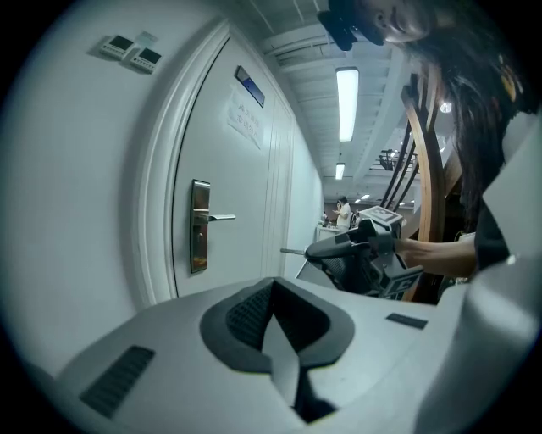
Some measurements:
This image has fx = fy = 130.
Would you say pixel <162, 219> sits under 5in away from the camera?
no
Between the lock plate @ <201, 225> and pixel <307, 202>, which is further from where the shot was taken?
pixel <307, 202>
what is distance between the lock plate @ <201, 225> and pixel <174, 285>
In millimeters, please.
225
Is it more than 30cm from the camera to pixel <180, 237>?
yes
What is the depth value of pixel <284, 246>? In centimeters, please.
115.2
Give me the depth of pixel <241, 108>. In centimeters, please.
52.1
